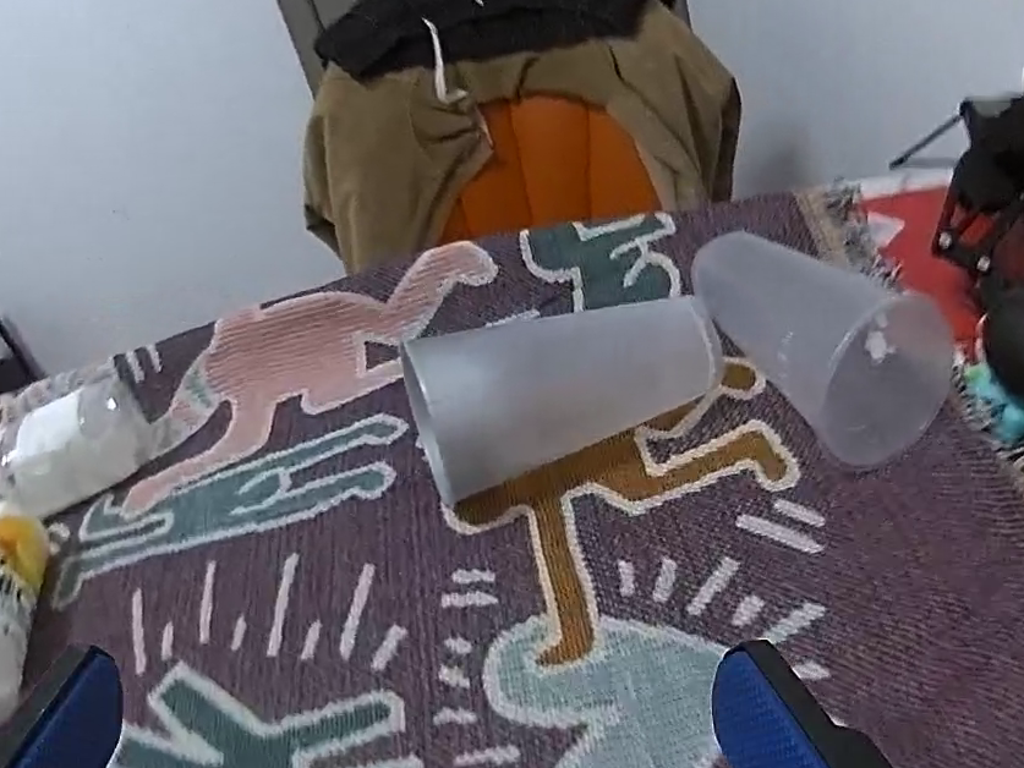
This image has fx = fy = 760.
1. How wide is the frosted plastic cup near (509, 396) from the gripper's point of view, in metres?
It measures about 0.065 metres.
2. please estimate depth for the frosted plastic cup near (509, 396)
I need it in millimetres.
Roughly 336 millimetres.
